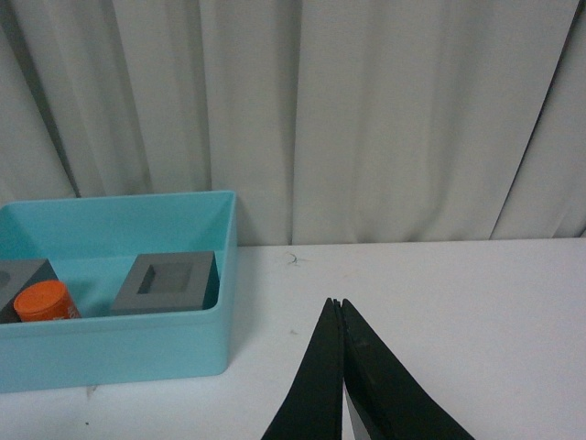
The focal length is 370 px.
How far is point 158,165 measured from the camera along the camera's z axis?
0.487m

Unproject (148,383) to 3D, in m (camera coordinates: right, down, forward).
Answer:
(-0.148, 0.163, 0.371)

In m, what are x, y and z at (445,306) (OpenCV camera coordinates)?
(0.192, 0.104, 0.461)

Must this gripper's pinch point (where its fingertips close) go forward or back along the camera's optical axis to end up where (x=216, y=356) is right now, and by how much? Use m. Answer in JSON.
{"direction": "forward", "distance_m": 0.256}

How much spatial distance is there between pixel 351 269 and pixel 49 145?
43.7cm

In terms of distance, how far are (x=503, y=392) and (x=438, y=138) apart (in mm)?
308

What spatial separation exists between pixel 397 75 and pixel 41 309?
0.457 metres

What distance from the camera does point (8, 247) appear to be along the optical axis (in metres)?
0.486

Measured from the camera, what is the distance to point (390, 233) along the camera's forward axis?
1.873 ft

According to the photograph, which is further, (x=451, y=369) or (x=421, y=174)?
(x=421, y=174)

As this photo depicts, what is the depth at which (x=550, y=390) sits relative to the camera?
36.4 centimetres

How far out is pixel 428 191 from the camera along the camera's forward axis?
529mm

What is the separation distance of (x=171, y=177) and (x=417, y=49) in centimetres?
34.9

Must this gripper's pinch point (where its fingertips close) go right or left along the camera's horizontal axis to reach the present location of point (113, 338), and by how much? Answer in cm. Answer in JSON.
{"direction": "left", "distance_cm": 17.1}

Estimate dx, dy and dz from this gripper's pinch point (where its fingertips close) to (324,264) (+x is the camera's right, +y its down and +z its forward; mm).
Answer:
(37, 36, 432)

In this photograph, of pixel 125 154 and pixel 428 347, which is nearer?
pixel 428 347

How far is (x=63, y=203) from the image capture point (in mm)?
498

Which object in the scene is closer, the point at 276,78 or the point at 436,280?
the point at 276,78

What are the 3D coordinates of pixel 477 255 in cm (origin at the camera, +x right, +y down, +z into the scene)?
(27.8, 4.7, 54.8)

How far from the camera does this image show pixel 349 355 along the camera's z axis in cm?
7.9

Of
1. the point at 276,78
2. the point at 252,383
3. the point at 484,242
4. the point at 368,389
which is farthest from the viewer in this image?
the point at 484,242

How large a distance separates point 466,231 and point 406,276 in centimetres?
14.2

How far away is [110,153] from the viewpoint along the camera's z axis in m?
0.471

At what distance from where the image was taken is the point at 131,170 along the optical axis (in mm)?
499

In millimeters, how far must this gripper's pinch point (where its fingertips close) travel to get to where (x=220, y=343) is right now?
278

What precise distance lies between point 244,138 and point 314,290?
0.219 m

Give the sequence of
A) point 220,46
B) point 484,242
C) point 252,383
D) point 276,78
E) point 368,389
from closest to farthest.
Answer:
point 368,389 < point 252,383 < point 220,46 < point 276,78 < point 484,242
